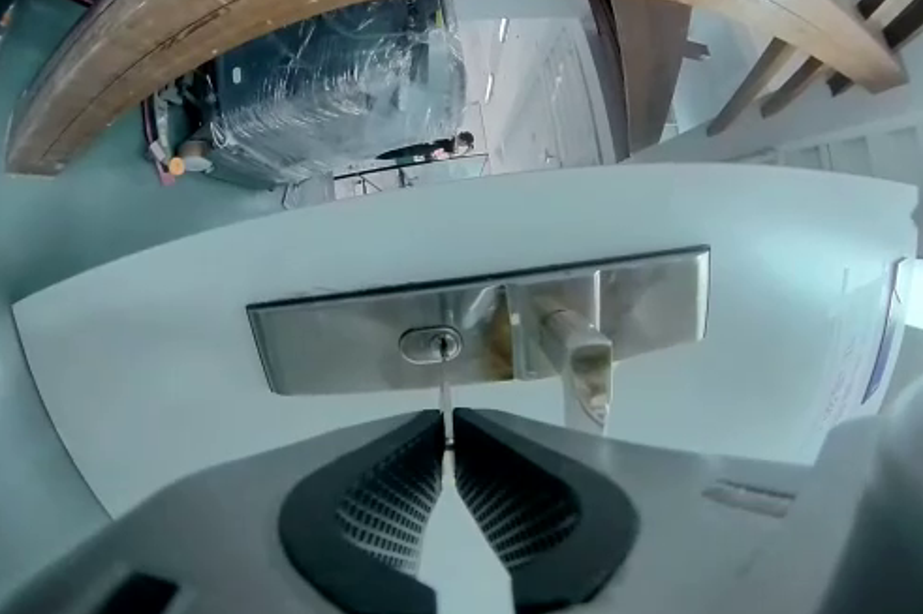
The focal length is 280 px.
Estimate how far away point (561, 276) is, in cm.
15.4
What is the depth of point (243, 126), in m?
0.757
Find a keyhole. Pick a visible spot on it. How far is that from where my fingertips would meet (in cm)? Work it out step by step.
Where the fingertips would meet: pixel (451, 407), depth ≈ 11.0 cm
Keyhole: pixel (431, 346), depth ≈ 16.1 cm
Ahead = object depth − fingertip depth = 16.1 − 11.0 = 5.1 cm
Right of the fingertips ≈ -0.8 cm
Down from the fingertips ≈ -1.3 cm
Total distance = √(ahead² + right² + down²) = √(5.1² + (-0.8)² + (-1.3)²) = 5.3 cm
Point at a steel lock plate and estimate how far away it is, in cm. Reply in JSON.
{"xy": [335, 348], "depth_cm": 16.9}
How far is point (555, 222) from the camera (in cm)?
15.5
